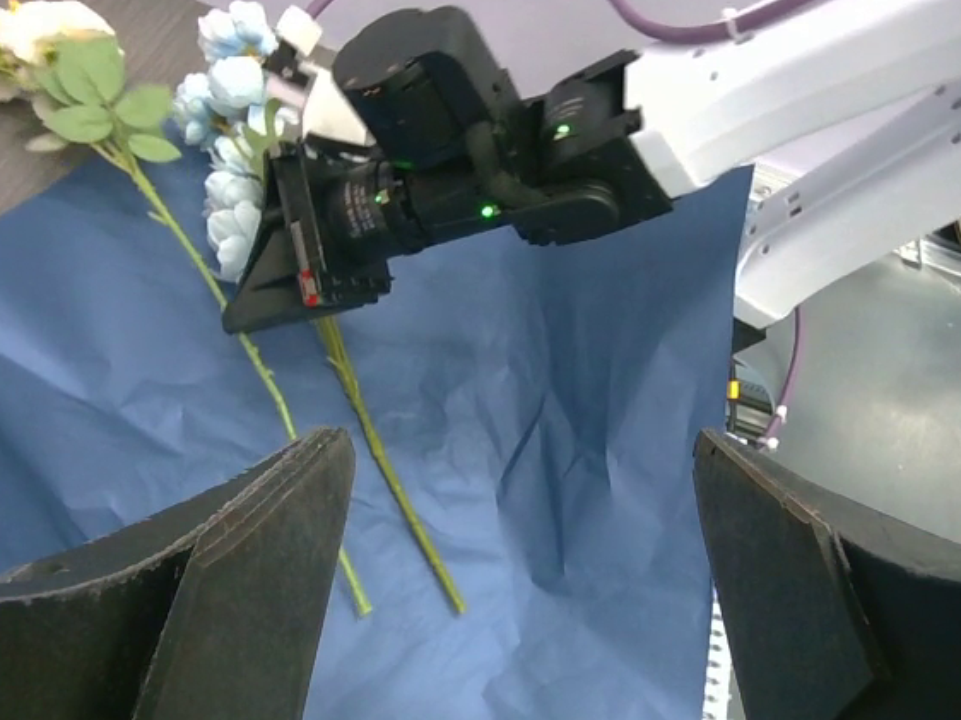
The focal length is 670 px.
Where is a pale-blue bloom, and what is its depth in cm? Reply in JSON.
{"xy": [236, 31], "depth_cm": 51.5}
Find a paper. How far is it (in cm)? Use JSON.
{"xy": [541, 383], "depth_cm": 49.8}
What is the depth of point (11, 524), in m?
0.368
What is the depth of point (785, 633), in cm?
9.7
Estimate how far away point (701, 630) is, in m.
0.407
